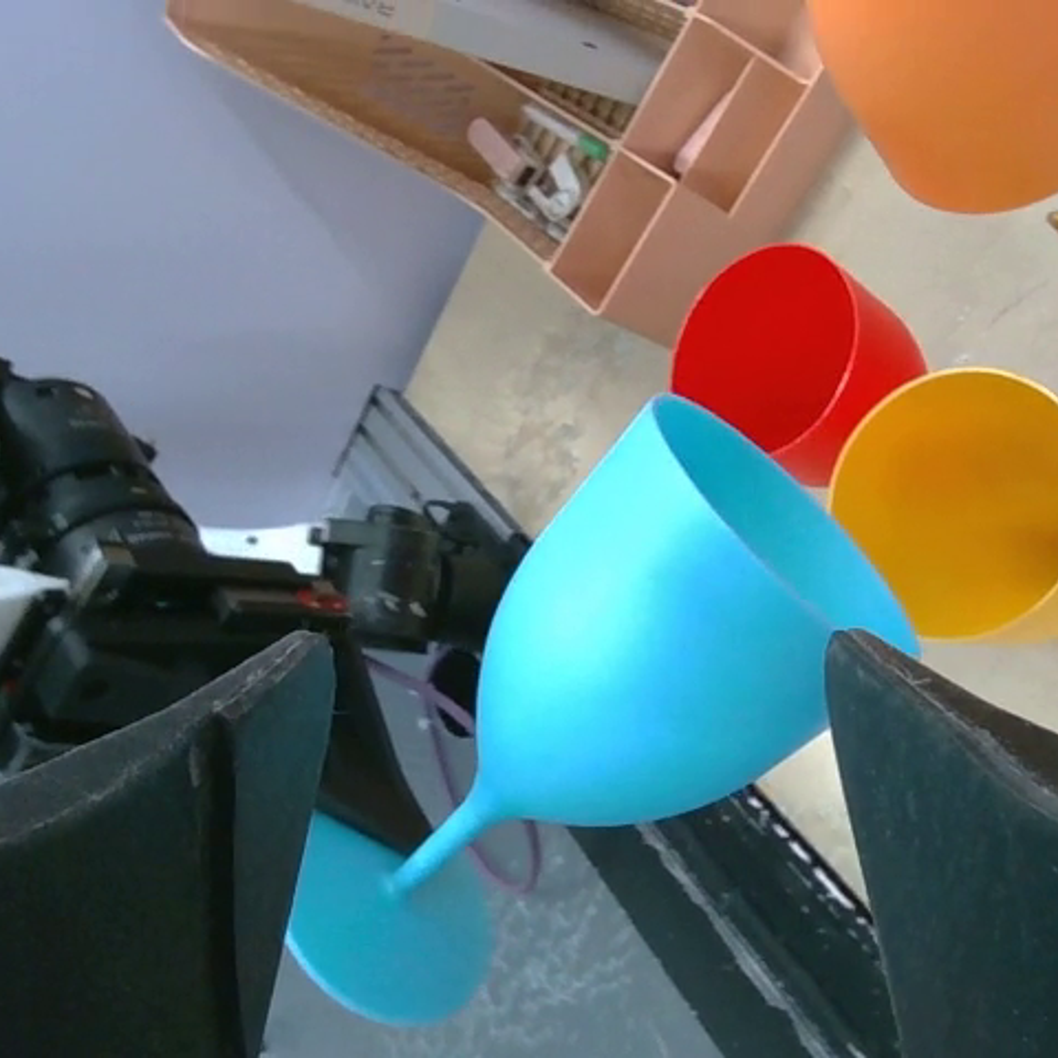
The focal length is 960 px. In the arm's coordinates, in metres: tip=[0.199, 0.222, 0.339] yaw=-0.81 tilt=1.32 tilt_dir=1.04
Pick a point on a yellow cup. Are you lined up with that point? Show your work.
Yellow cup: pixel (1028, 549)
Where the gripper would land if lowered straight down: (808, 682)
Gap right in the picture ≈ -0.030 m (measured in the arm's xy plane; from this camera angle, the point appears right of the landing spot)
Gap up in the picture ≈ 0.074 m
Picture right, in the arm's axes = (cos(yaw), sin(yaw)) = (cos(-0.81), sin(-0.81)) = (0.689, -0.724)
Picture up, in the arm's axes = (-sin(yaw), cos(yaw)) = (0.724, 0.689)
Move = gap right × picture right + gap up × picture up = -0.030 × (0.689, -0.724) + 0.074 × (0.724, 0.689) = (0.033, 0.073) m
New position = tip + move = (0.199, 0.222) + (0.033, 0.073) = (0.232, 0.295) m
Distance to move = √(0.033² + 0.073²) = 0.080 m
Lined up (within 0.02 m)? 0.080 ≥ 0.02, so no
